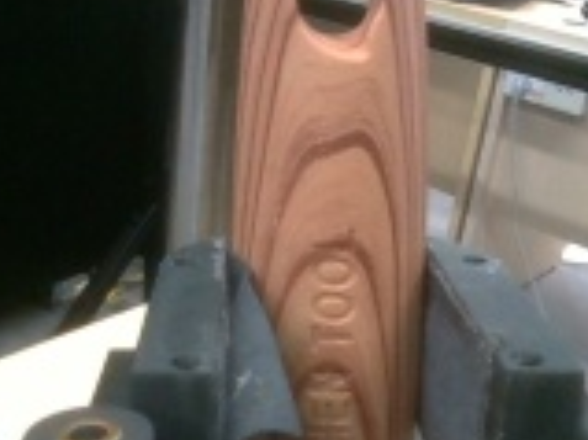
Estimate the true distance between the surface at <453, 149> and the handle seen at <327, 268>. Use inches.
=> About 74.6 in.
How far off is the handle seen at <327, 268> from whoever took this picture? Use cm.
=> About 9.3 cm.
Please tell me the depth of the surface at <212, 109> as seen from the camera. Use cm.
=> About 18.8 cm.
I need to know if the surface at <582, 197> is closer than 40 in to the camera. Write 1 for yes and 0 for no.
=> 0
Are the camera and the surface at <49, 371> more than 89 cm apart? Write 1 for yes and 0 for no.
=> 0
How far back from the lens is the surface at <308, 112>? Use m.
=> About 0.092 m.
